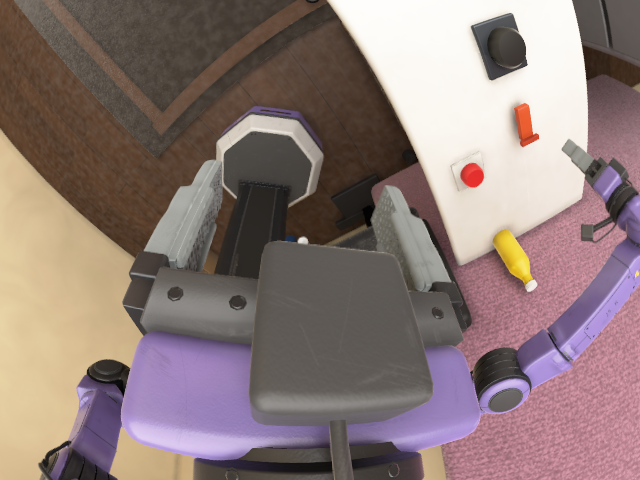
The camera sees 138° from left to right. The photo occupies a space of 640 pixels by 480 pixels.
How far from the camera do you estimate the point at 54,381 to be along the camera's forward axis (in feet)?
2.79

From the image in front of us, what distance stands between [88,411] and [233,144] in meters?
1.05

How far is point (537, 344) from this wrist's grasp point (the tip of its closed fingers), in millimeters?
408

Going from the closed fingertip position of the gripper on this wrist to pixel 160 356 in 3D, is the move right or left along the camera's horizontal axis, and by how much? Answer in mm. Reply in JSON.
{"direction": "left", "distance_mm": 26}

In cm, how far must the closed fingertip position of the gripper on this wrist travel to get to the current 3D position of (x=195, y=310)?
10.7

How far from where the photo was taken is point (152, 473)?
1042 millimetres

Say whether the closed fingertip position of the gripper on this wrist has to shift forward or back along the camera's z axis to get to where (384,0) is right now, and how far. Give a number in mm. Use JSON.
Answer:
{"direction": "forward", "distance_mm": 174}

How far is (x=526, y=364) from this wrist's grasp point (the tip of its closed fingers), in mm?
399

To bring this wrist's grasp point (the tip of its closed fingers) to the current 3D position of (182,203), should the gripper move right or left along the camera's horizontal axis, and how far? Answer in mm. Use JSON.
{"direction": "left", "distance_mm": 49}

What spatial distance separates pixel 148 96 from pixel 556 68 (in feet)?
5.31

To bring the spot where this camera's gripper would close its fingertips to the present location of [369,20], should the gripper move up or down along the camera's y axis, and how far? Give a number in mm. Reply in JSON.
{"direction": "up", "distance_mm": 364}

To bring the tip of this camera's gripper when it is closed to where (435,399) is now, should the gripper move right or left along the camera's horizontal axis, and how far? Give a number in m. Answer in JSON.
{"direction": "right", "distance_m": 0.040}

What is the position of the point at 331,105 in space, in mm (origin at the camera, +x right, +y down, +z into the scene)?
(56, -653, 1181)

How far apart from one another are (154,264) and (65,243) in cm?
213.6

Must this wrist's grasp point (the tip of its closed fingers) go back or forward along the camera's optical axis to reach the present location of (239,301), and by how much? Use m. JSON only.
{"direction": "back", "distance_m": 0.088}

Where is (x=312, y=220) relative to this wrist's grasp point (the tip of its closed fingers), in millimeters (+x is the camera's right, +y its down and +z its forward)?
(-37, -94, 1524)

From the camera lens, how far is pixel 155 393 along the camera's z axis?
0.04 meters

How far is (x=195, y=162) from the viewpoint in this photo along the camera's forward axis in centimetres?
133.7

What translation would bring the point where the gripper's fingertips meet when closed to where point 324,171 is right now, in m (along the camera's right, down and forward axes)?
(0.035, -0.350, 1.285)

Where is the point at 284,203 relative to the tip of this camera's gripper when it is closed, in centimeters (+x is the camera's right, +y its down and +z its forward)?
(-14.2, -12.8, 97.8)
